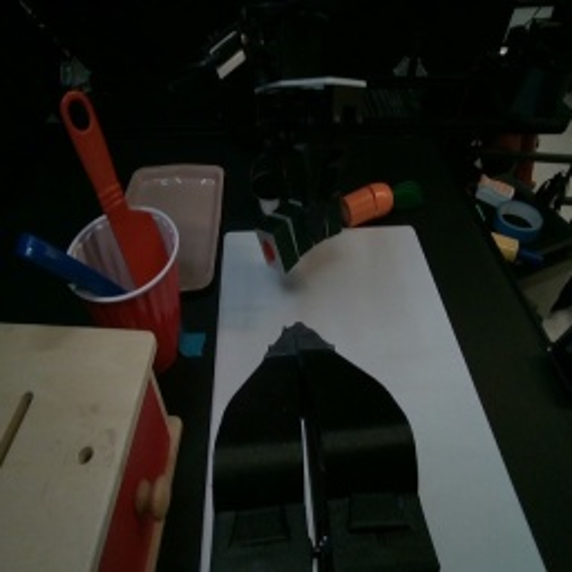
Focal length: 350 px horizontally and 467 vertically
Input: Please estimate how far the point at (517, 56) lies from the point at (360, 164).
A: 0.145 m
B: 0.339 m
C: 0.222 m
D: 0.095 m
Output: B
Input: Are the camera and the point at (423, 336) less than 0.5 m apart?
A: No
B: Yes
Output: B
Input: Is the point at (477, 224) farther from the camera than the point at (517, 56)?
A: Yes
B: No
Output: B
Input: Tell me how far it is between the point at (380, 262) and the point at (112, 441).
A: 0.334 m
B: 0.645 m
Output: A
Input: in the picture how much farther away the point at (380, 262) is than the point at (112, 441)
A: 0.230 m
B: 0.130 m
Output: A
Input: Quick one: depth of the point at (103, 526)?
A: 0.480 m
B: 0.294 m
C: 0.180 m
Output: C
